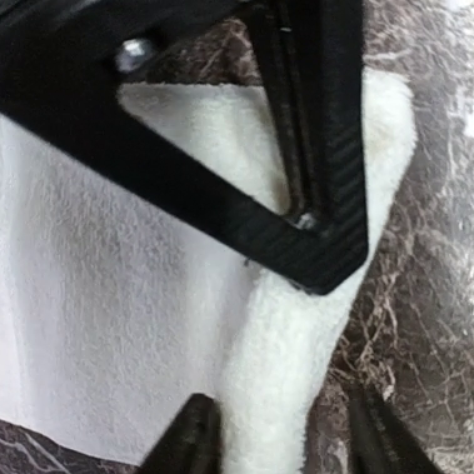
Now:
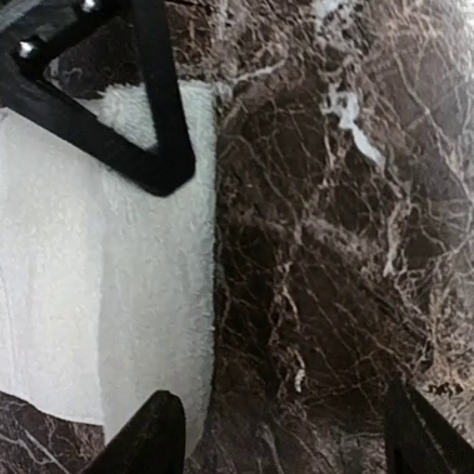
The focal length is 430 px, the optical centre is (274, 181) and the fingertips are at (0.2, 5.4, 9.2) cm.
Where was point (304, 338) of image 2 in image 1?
[400, 353]
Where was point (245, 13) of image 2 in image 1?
out of view
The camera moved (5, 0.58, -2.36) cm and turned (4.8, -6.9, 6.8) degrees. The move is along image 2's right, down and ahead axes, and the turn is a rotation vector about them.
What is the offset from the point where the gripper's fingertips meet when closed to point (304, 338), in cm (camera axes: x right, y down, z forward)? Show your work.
In image 1: (400, 353)
Lens distortion: significant, but it mostly cancels in the depth
Without the rotation = (400, 353) rotated by (-4.8, 6.9, -6.8) degrees = (489, 385)
Disparity in x = 489 − 304 = 185 px
Pixels from centre = 489 − 274 = 215 px
Depth = (focal length × move right − pixels from centre × move ahead) / disparity = (430 × 5 − 215 × (-2.36)) / 185 = (2150 − (-507.4)) / 185 = 2657.4 / 185 = 14.4 cm
Right of the camera ≈ 1.1 cm
Down from the camera ≈ 5.5 cm
Offset = (right, down, depth) − fingertips = (1.1, 5.5, 14.4) − (0.2, 5.4, 9.2) = (0.9, 0.1, 5.2) cm
Would the fingertips close on that exact spot? no
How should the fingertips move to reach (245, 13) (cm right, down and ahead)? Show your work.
In image 1: out of view, so can't triangulate
Depth by eye ≈ 15.4 cm
Right of the camera ≈ -1.1 cm
Down from the camera ≈ -6.4 cm
Offset = (right, down, depth) − fingertips = (-1.1, -6.4, 15.4) − (0.2, 5.4, 9.2) = (-1.3, -11.8, 6.2) cm
Would the fingertips close on that exact spot? no
